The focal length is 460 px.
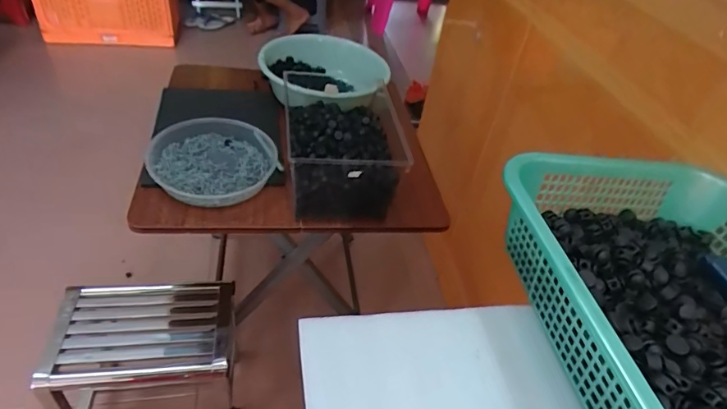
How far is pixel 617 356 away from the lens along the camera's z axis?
328 mm

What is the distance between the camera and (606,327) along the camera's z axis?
336 millimetres

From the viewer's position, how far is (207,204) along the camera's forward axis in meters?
0.81

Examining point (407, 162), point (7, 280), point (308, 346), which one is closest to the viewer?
point (308, 346)

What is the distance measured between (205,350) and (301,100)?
0.56m

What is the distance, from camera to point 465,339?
420mm

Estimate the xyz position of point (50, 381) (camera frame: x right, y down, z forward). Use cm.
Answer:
(-54.3, 30.7, 80.0)

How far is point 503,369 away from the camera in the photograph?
0.41 meters

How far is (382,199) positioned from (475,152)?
1.669ft

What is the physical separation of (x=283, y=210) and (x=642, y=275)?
563 mm

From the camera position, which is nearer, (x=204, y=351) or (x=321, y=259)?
(x=204, y=351)

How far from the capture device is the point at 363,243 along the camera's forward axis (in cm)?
151.1

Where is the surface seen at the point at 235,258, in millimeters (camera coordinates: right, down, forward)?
(-442, 185, 1586)

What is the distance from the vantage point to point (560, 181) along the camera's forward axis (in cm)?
51.3

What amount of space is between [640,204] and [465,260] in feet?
3.18

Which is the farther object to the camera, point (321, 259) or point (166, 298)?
point (321, 259)

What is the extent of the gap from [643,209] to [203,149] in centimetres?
77.8

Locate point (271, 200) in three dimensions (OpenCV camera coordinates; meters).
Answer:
(-0.169, -0.007, 0.846)

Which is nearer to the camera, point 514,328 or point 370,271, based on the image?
point 514,328

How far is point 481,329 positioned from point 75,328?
2.588ft

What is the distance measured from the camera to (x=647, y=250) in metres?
0.46

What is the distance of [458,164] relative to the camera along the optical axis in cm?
130.5

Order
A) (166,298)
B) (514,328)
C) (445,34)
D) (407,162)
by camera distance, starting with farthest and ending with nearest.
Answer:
(445,34)
(166,298)
(407,162)
(514,328)
